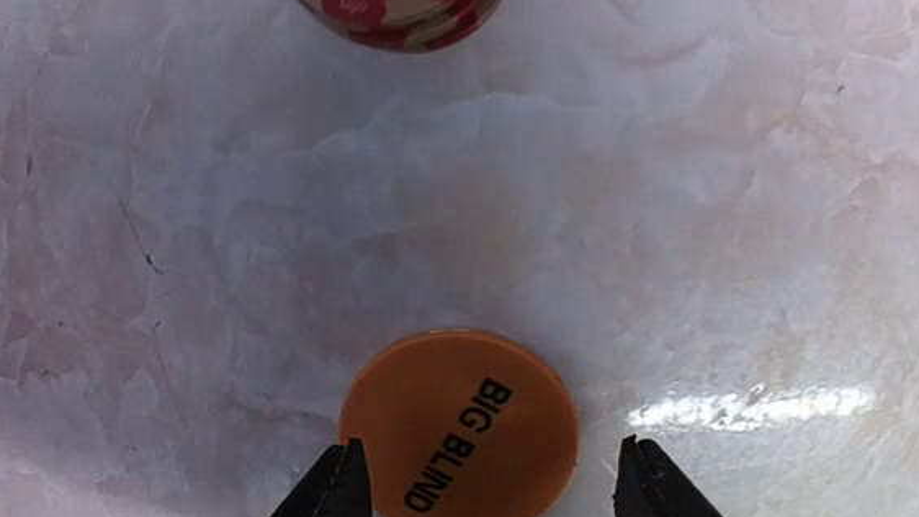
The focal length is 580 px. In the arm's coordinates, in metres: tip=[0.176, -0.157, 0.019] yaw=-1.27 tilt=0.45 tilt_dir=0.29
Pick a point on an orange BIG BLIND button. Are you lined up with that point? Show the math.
Orange BIG BLIND button: at (461, 419)
Where the gripper would land: (490, 465)
Offset right in the picture: about -0.006 m
Offset up in the picture: about 0.009 m
Picture right, in the arm's axes = (cos(yaw), sin(yaw)) = (cos(-1.27), sin(-1.27)) = (0.296, -0.955)
Picture up, in the arm's axes = (-sin(yaw), cos(yaw)) = (0.955, 0.296)
Move = offset right * picture right + offset up * picture up = -0.006 * (0.296, -0.955) + 0.009 * (0.955, 0.296) = (0.007, 0.008) m
Target = tip + move = (0.176, -0.157) + (0.007, 0.008) = (0.183, -0.149) m
Length of the move = sqrt(0.007^2 + 0.008^2) = 0.011 m
Lined up (within 0.02 m)? 0.011 < 0.02, so yes
